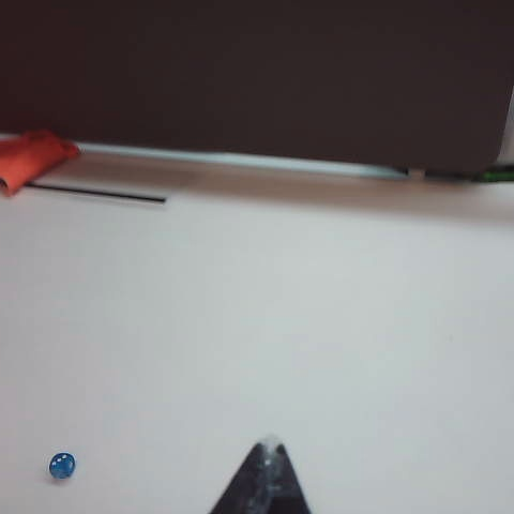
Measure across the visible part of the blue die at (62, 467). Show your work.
True size: about 1.7 cm
Edges: (62, 452), (62, 479)
Size in the image = 479 - 452 = 27 px
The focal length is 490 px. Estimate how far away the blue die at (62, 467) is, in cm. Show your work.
Depth = focal length * true size / size in the image = 490 * 1.7 / 27 = 30.9 cm
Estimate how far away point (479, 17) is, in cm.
55.0
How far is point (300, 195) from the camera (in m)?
0.659
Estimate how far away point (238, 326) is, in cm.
44.4
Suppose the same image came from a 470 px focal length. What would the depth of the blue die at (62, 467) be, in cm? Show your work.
Depth = focal length * true size / size in the image = 470 * 1.7 / 27 = 29.6 cm
